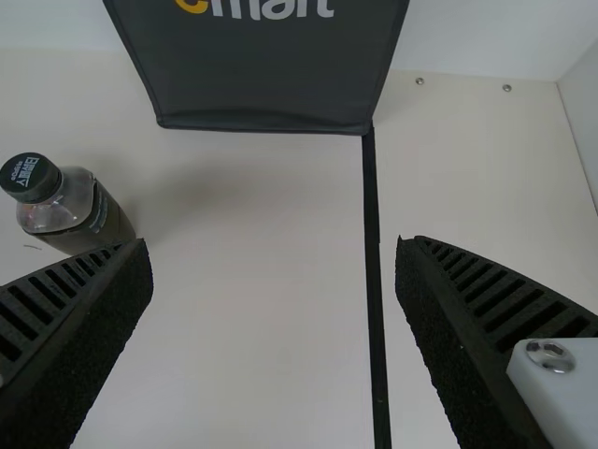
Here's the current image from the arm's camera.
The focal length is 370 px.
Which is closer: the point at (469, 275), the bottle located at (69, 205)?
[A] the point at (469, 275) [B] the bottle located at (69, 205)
[A]
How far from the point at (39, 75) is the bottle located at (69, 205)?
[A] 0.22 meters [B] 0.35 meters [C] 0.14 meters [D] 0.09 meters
[B]
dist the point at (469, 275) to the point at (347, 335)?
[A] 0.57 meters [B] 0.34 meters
[B]
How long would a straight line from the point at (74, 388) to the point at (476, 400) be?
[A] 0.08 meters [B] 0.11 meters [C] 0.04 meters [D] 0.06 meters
[A]
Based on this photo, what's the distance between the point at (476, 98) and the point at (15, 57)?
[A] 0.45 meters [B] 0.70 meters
[B]
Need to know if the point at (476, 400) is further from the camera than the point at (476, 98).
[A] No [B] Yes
[A]
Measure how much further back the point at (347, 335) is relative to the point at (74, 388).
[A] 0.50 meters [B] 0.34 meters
[B]
